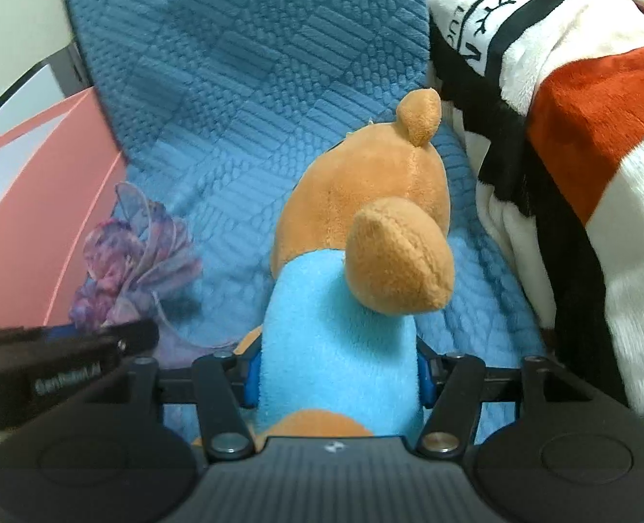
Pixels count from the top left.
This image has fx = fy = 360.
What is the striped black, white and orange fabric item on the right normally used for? Soft fabric like that is normally used as a blanket or covering for warmth and comfort.
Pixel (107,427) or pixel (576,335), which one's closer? pixel (107,427)
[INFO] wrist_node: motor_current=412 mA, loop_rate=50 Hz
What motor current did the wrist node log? 412 mA
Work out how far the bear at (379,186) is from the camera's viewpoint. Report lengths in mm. approximately 137 millimetres
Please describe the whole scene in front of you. Your black gripper is around a brown plush toy wearing a light blue top, seen from behind or the side. It is in front of a quilted blue fabric, with a pink box-like object and a sheer purple ruffled item on the left. On the right is a soft fabric with black, white and orange areas.
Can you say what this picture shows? A brown plush toy in a light blue top is between your gripper's fingers, with a textured blue fabric behind it.
